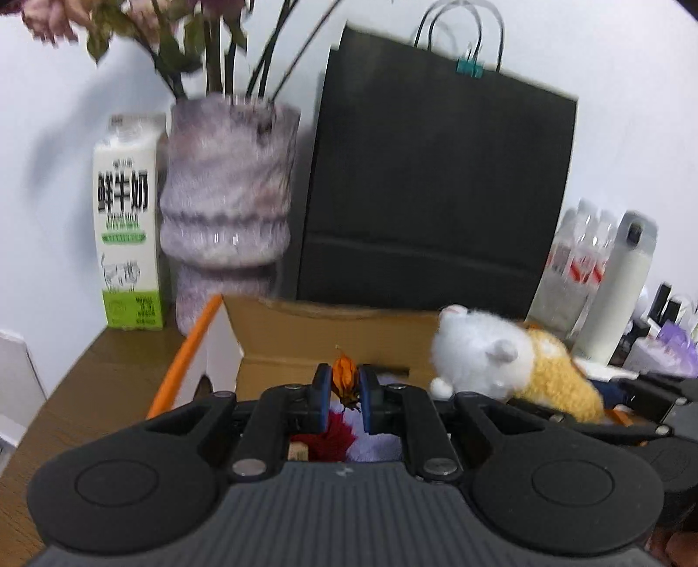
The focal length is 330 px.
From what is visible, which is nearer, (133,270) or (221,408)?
(221,408)

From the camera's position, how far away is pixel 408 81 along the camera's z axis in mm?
243

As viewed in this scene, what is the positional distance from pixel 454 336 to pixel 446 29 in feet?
1.256

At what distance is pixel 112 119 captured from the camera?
0.790ft

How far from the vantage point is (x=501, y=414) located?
0.082 meters

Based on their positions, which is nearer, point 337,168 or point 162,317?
point 337,168

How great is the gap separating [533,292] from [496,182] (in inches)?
5.08

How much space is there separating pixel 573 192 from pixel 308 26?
1.456 ft

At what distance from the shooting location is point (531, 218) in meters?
0.287

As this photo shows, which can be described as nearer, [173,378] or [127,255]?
[173,378]

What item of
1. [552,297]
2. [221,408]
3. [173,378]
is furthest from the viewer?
[552,297]

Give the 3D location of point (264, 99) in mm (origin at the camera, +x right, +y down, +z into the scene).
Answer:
(-67, -157, 226)

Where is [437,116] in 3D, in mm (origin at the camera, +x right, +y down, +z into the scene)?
(83, -159, 257)

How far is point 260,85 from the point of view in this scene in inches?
8.72

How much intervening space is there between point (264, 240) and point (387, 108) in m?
0.161

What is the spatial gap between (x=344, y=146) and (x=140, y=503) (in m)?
0.274

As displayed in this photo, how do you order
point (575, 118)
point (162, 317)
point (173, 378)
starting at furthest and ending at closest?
point (162, 317) → point (575, 118) → point (173, 378)

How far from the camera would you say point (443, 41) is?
305 millimetres

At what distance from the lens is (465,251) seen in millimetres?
303

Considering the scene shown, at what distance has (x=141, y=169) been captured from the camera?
0.827ft

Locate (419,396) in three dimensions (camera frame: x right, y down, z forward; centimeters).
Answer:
(2.3, 3.3, 9.8)

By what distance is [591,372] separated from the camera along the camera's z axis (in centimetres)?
31.5

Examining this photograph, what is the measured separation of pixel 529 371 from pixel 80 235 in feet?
1.807
